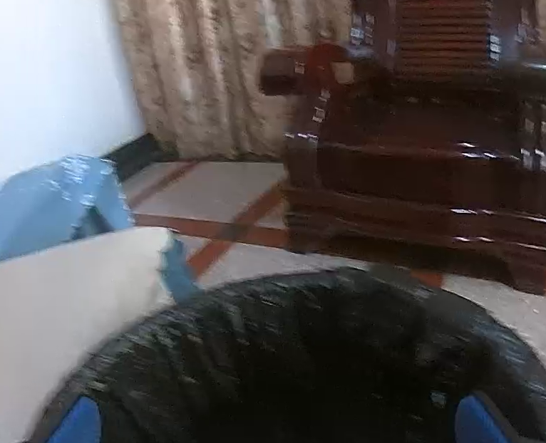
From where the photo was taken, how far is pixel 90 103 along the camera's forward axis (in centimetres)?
233.8

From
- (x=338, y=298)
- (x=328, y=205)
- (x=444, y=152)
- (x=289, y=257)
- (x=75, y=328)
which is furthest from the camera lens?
(x=289, y=257)

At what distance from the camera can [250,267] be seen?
1348 millimetres

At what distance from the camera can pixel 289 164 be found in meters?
1.265

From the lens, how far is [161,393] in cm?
32.0

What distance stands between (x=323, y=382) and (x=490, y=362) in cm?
14.8

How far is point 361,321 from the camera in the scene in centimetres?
31.1

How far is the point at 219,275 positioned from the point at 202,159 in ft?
4.038

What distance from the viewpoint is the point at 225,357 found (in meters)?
0.341

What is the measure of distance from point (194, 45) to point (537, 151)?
1.781m

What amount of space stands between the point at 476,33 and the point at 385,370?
1.413 metres

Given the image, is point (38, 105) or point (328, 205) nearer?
point (328, 205)

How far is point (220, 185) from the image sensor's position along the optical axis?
2.027m

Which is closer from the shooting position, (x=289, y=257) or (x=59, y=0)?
(x=289, y=257)

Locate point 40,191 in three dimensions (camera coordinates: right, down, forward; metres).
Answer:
(-0.508, -0.079, 0.867)

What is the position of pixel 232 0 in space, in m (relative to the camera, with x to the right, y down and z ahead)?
(-0.193, -1.073, 1.913)

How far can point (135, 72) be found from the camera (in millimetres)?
2448

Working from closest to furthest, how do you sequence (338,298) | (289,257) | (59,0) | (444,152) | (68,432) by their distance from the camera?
(68,432)
(338,298)
(444,152)
(289,257)
(59,0)

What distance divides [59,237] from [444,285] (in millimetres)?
946

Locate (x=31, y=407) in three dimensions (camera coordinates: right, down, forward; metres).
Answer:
(-0.201, 0.146, 0.296)

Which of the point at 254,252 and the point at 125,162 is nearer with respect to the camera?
the point at 254,252

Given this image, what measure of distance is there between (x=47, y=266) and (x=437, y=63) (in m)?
1.397

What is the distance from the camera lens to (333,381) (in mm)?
335
